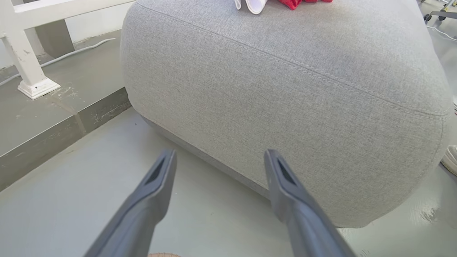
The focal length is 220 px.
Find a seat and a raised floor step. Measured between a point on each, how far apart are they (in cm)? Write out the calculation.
Seat: at (285, 78), depth ~ 27.6 cm
Raised floor step: at (15, 164), depth ~ 43.1 cm
Difference in the image plane ~ 51.0 cm
Depth difference = 43.1 - 27.6 = 15.5 cm
Total distance = sqrt(difference in the image plane**2 + depth difference**2) = sqrt(51.0**2 + 15.5**2) = 53.3 cm
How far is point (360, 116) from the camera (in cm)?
25.5
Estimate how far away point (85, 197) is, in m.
0.44
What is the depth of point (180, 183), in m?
0.50
